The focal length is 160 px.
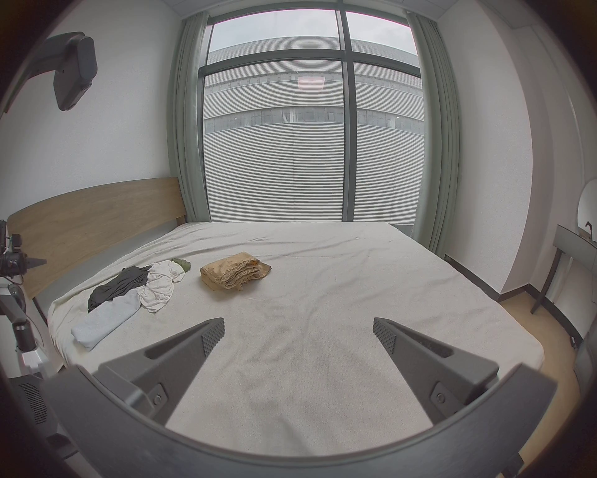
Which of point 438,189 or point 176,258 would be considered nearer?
point 176,258

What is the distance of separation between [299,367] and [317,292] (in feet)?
0.865

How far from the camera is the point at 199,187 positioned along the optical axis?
1.333 m

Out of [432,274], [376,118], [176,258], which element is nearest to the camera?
[432,274]

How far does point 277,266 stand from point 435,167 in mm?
1554

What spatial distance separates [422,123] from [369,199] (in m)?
0.916

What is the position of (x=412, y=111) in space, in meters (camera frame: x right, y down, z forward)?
(1.035, -1.156, 1.021)

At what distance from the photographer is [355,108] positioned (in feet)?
3.504

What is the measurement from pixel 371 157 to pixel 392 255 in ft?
3.007

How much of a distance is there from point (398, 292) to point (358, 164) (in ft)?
3.716

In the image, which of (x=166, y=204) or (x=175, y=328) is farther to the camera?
(x=166, y=204)

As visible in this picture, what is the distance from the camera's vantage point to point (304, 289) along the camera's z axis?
545 millimetres

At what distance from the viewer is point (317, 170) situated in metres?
1.400

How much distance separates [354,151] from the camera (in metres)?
1.201

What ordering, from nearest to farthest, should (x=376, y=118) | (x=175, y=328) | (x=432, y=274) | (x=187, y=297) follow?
1. (x=175, y=328)
2. (x=187, y=297)
3. (x=432, y=274)
4. (x=376, y=118)

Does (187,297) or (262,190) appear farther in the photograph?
(262,190)

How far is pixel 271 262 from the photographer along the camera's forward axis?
72.6 centimetres

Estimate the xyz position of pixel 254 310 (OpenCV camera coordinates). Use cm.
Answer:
(-13.2, 21.3, 45.4)

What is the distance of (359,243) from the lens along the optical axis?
0.920 meters

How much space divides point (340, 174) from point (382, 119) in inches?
24.65

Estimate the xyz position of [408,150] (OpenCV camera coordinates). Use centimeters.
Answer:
(99.1, -80.1, 116.0)

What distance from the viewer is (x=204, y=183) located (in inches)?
55.58

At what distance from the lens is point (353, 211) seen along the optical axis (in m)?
1.392
